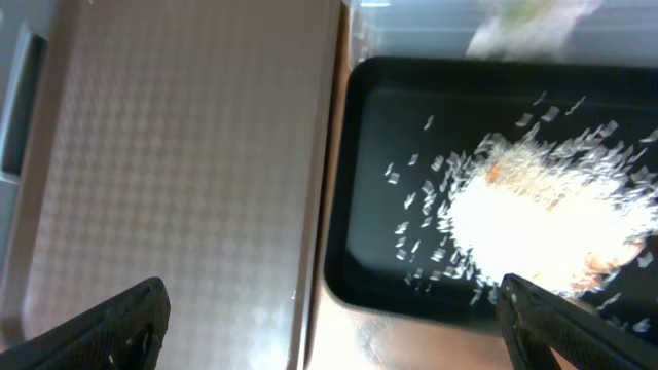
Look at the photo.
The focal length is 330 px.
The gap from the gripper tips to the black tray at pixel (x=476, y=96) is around 23.9 cm.
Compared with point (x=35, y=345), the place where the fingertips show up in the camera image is higher.
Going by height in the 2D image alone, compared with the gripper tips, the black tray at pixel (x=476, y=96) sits higher.
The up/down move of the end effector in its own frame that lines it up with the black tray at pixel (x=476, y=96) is 2.4 cm up.
